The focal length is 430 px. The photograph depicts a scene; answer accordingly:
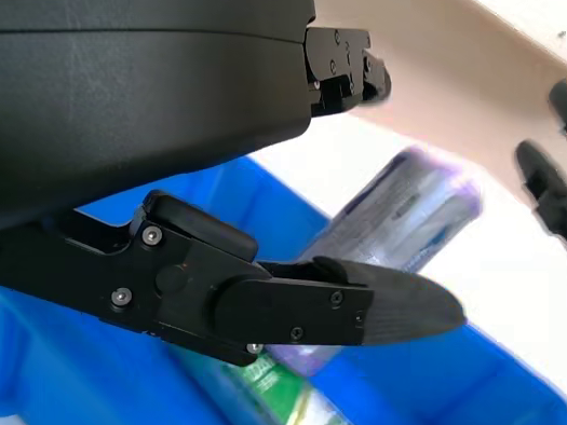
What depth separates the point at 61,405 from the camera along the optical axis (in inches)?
5.07

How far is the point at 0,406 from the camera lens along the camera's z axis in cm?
14.1

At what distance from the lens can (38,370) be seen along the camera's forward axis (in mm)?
128

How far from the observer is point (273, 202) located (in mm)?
227

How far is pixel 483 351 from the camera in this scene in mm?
202
